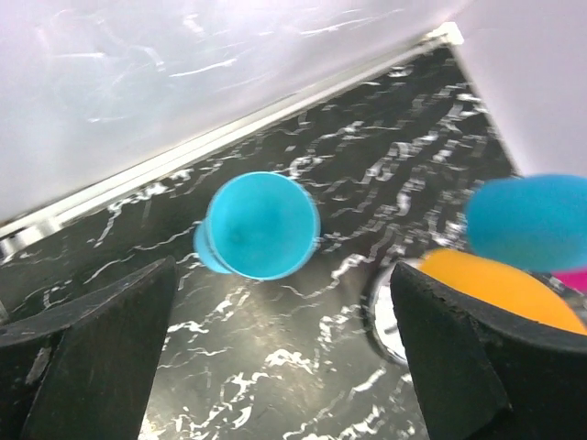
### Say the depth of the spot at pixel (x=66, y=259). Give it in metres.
0.367

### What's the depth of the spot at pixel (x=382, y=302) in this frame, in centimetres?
45.6

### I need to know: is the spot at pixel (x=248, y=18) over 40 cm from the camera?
no

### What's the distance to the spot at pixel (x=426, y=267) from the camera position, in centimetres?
27.7

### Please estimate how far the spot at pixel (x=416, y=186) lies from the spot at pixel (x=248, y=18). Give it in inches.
14.1

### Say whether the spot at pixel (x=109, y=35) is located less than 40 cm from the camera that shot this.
yes

